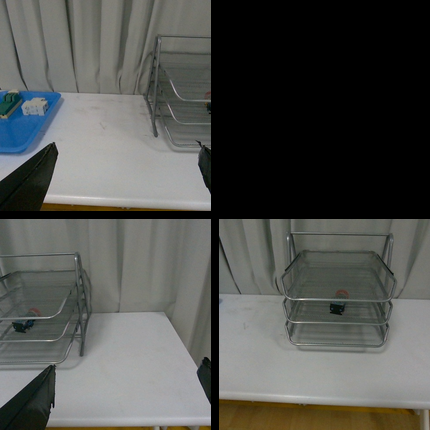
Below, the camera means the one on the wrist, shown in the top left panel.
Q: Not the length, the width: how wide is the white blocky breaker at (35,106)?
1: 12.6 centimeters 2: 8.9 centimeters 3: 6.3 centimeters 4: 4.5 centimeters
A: 2: 8.9 centimeters
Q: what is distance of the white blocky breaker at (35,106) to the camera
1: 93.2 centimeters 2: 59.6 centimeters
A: 2: 59.6 centimeters
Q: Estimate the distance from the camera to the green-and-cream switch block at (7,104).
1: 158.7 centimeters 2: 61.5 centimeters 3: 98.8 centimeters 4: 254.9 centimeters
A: 2: 61.5 centimeters
